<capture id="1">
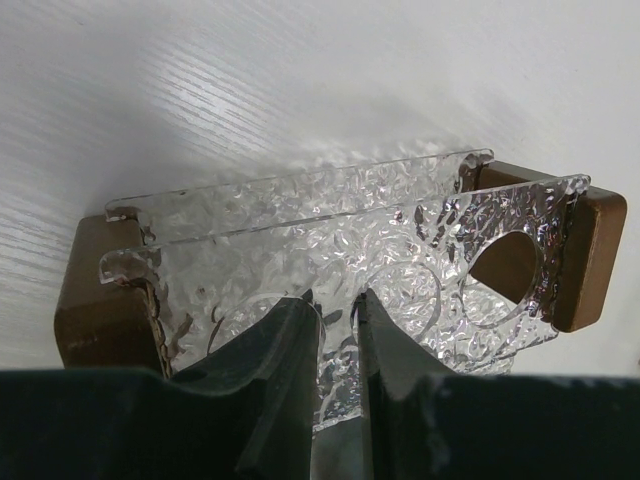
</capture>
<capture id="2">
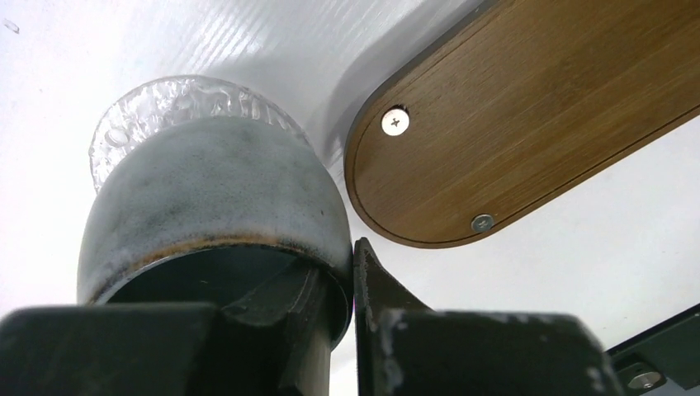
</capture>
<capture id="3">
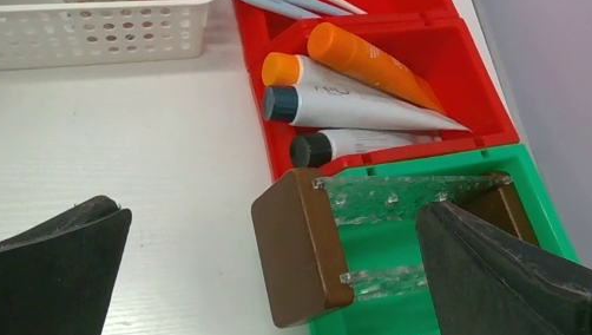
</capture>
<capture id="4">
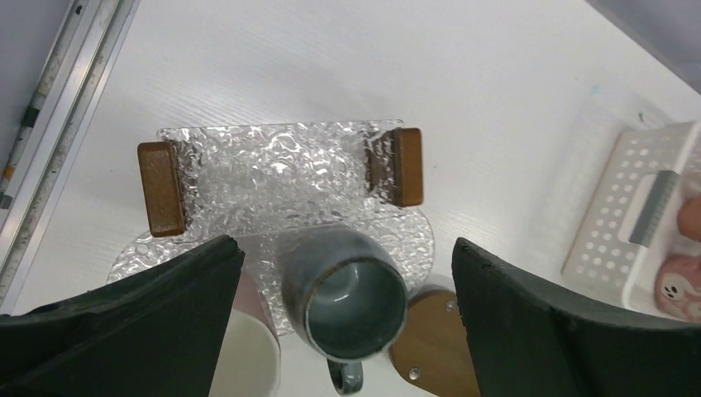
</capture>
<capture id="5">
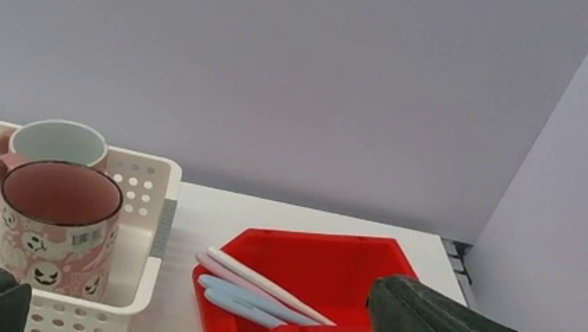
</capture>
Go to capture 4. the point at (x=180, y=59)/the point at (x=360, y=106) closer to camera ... point at (x=180, y=59)
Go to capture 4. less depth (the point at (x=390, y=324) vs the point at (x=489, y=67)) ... point at (x=390, y=324)
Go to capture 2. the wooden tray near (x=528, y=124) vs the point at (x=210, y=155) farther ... wooden tray near (x=528, y=124)
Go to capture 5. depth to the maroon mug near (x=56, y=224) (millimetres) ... 375
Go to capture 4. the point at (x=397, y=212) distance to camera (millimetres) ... 354
